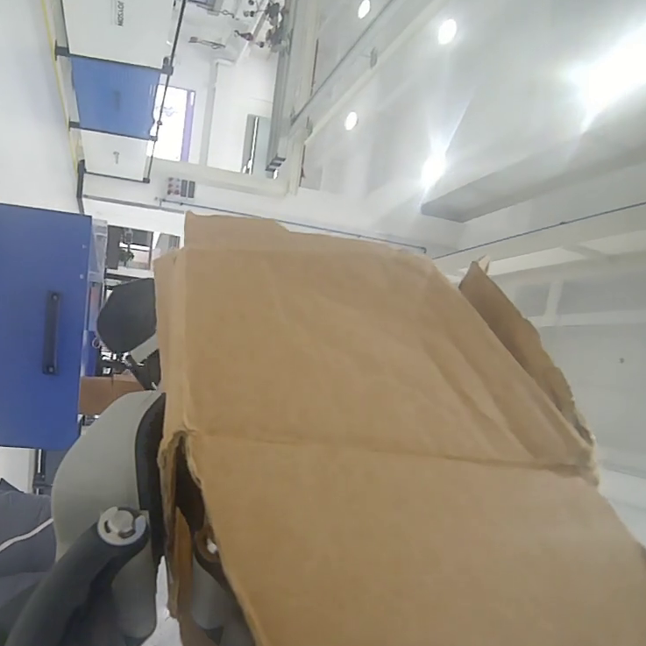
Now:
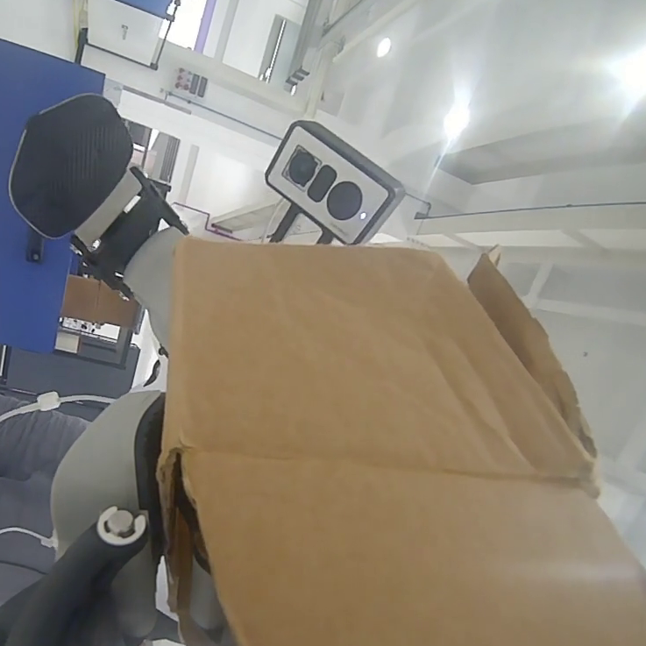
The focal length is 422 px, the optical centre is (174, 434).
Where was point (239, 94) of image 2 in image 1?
[225, 188]
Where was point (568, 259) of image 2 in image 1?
[576, 272]
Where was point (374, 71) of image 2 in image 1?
[346, 143]
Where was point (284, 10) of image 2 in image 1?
[254, 109]
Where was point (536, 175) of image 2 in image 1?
[523, 201]
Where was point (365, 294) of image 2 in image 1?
moved
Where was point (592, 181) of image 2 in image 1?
[579, 195]
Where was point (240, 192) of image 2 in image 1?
hidden
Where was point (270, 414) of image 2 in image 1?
moved
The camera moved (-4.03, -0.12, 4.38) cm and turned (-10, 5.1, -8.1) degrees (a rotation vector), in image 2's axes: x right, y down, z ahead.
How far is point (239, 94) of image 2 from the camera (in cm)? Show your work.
Match in image 1: (225, 188)
Lens distortion: too large to triangulate
Estimated depth ≈ 558.3 cm
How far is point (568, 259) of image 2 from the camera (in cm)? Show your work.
Match in image 1: (576, 272)
Lens distortion: too large to triangulate
Estimated depth ≈ 406.5 cm
